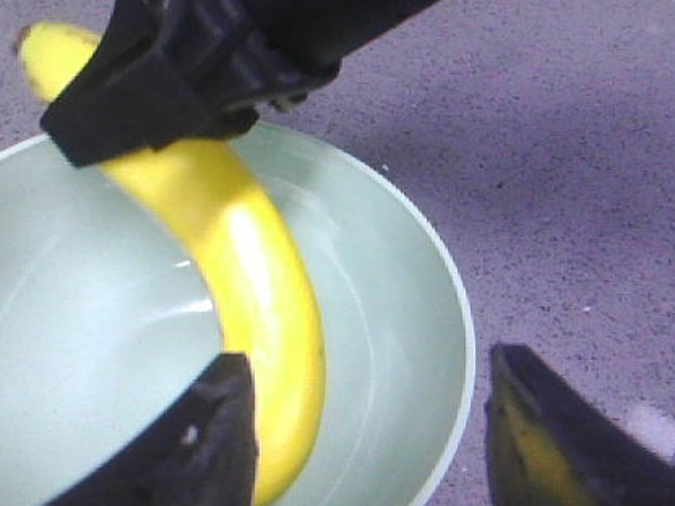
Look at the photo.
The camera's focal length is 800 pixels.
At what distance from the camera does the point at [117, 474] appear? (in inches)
3.1 inches

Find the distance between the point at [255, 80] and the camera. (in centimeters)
20.7 centimeters

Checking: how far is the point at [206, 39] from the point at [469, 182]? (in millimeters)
288 millimeters

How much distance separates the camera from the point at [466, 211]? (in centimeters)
45.2 centimeters

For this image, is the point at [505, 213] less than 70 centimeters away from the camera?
Yes

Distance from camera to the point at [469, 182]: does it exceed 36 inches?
No

